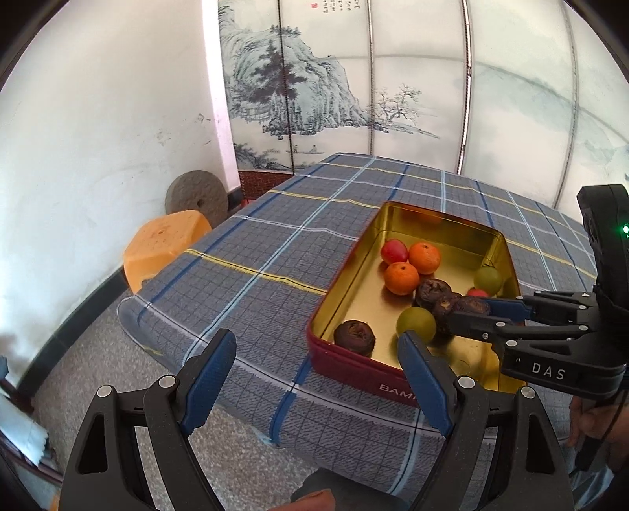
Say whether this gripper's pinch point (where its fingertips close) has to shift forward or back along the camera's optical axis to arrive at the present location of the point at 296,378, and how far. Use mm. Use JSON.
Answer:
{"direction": "forward", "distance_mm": 54}

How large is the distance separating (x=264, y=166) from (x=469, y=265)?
1.507m

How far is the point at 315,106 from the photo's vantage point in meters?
1.105

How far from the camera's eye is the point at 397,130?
955mm

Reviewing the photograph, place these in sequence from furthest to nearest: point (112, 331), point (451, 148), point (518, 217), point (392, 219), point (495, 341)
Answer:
point (112, 331) > point (451, 148) > point (518, 217) > point (392, 219) > point (495, 341)

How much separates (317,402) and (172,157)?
1.584 meters

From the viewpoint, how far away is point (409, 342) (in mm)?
101

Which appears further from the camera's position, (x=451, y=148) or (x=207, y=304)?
(x=451, y=148)

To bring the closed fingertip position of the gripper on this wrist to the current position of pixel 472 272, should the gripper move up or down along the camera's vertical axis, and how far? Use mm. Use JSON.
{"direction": "up", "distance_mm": 27}

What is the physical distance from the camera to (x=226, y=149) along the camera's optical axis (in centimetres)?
152.4

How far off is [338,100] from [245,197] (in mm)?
1051

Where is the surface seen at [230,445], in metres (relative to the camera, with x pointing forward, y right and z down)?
(0.599, -0.279, 0.585)

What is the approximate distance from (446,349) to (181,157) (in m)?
1.652

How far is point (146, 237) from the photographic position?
0.700 m

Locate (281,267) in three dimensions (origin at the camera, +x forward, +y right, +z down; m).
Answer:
(0.294, -0.041, 0.001)

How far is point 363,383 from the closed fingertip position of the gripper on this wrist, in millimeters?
73

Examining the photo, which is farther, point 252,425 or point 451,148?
point 451,148

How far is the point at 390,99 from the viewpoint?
0.884 m

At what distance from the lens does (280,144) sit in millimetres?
1349

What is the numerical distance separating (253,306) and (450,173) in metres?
0.629

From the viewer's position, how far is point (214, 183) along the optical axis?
1.465m

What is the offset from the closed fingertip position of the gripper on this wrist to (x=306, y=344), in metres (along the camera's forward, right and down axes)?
(0.080, -0.008, 0.036)

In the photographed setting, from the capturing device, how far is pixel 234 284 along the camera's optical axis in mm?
275

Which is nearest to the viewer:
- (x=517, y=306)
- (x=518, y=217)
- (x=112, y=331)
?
(x=517, y=306)

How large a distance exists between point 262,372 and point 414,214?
270mm

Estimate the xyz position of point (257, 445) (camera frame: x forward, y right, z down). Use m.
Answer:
(0.606, -0.185, 0.572)

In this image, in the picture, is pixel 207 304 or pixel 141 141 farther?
pixel 141 141
